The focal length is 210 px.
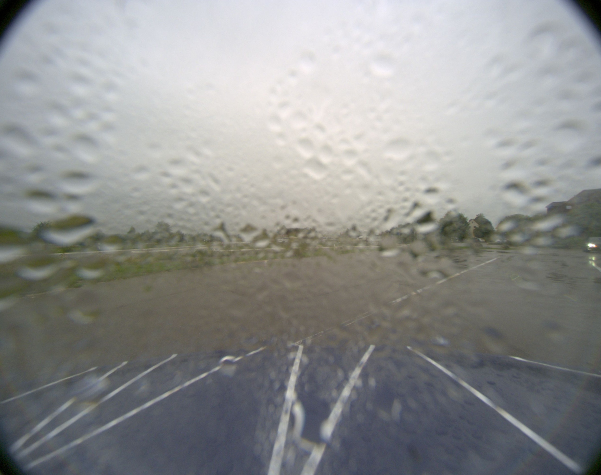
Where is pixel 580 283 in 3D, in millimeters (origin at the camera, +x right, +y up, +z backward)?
(9245, -1428, -6992)

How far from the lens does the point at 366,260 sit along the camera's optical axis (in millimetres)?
13304

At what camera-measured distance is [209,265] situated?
31.8ft

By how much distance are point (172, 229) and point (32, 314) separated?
51242 millimetres

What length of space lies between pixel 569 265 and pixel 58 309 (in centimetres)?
2032

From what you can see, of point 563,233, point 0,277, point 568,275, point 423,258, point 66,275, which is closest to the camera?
point 0,277

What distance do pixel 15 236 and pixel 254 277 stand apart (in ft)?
344

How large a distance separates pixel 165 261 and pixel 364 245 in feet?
115

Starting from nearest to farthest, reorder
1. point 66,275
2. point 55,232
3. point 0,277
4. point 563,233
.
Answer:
1. point 0,277
2. point 66,275
3. point 563,233
4. point 55,232

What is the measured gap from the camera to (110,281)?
23.2 feet

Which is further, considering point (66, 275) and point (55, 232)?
point (55, 232)

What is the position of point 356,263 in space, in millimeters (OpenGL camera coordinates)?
(3112, -1329, -12063)

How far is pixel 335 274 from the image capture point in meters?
8.77

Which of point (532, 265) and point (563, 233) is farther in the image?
point (563, 233)

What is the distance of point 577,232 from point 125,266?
6174 centimetres

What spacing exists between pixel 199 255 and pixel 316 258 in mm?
15337

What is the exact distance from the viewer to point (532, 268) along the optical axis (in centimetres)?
1023

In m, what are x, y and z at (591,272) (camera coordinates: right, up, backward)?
(12.13, -1.35, -8.84)

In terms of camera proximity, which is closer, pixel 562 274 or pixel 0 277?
pixel 0 277

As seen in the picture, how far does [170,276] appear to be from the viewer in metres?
8.23

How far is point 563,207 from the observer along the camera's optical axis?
47.5 m

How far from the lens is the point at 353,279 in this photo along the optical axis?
25.9 ft

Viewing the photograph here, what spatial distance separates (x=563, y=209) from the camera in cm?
4715
